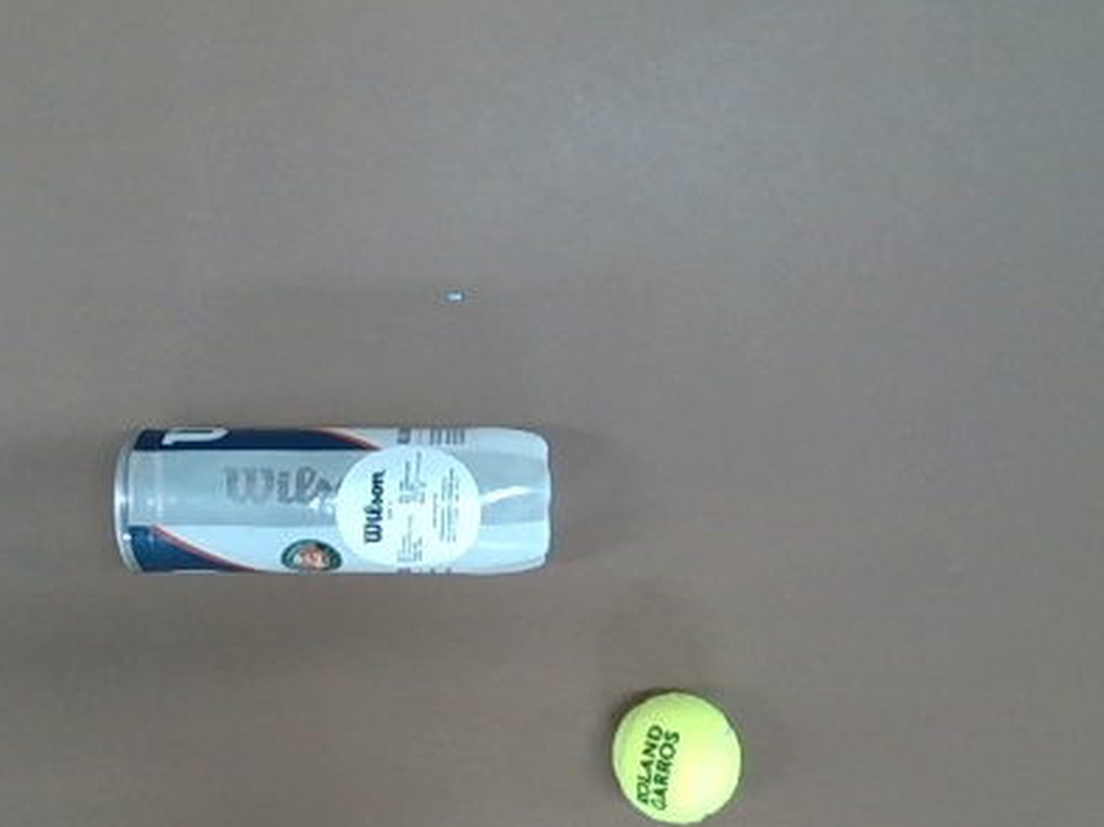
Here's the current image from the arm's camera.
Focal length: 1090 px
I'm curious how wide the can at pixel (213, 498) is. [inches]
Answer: 3 in wide.
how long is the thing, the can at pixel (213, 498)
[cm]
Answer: 21 cm.
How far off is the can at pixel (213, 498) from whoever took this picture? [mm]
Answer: The depth is 522 mm.
